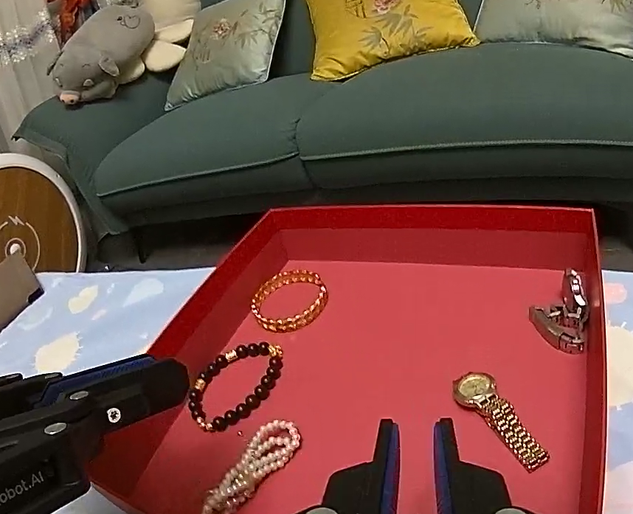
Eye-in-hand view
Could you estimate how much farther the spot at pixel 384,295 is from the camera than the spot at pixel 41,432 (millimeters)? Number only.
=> 212
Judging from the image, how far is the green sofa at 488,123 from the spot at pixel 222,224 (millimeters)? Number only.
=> 983
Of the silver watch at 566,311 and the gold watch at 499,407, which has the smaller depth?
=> gold watch
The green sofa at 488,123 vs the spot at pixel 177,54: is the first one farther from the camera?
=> no
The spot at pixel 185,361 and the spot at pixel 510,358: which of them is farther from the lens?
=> spot at pixel 185,361
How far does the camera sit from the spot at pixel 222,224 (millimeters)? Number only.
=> 1479
